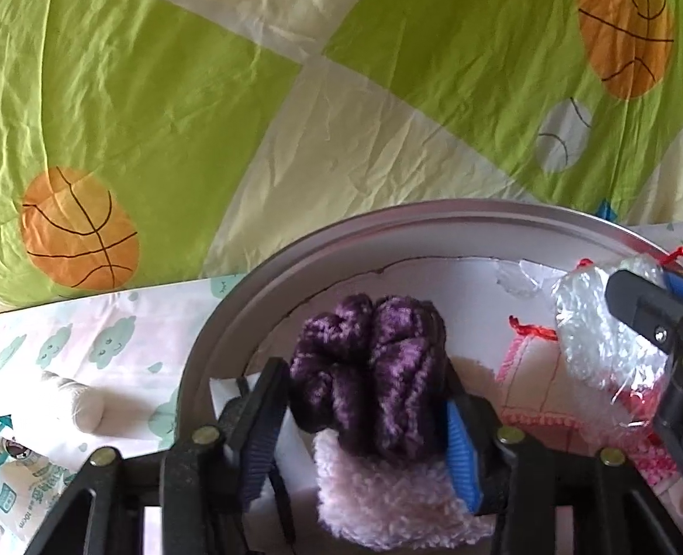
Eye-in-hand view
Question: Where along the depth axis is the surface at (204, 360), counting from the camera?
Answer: About 0.150 meters.

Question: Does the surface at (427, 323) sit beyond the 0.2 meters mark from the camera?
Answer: No.

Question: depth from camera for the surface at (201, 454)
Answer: About 0.069 meters.

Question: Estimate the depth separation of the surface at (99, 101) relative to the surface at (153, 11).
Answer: About 0.030 meters.

